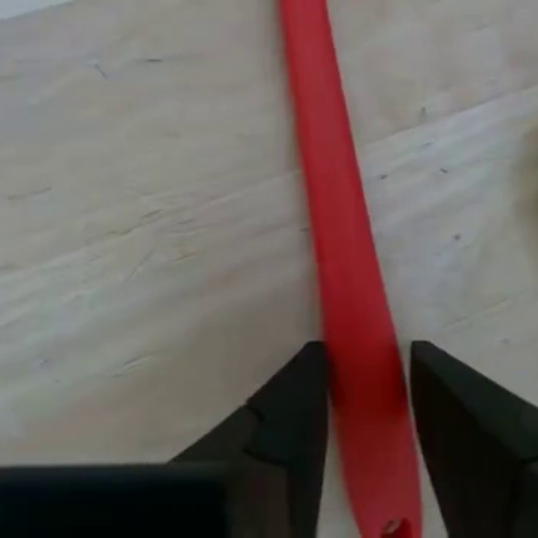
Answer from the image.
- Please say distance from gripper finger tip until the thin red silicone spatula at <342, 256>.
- 2.7 cm
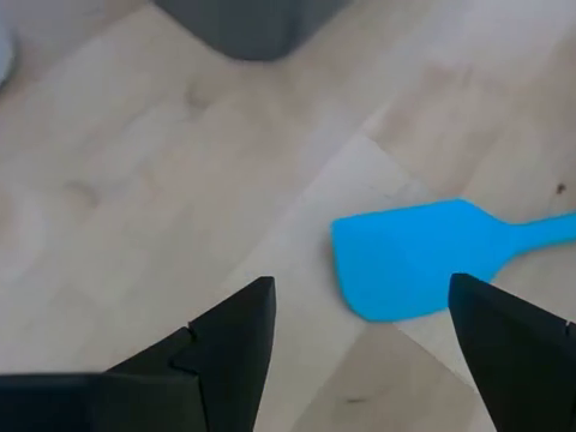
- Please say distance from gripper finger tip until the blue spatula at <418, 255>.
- 3.4 cm
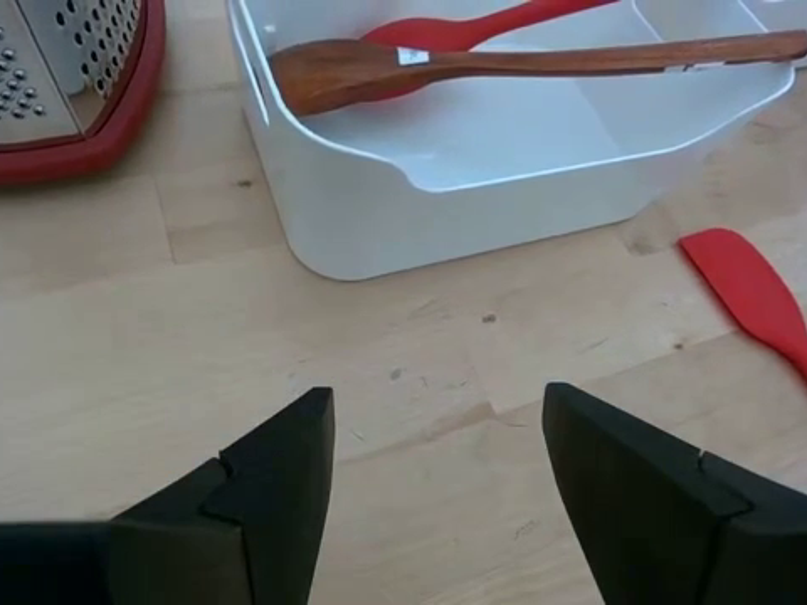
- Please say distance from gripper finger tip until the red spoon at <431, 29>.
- 19.6 cm
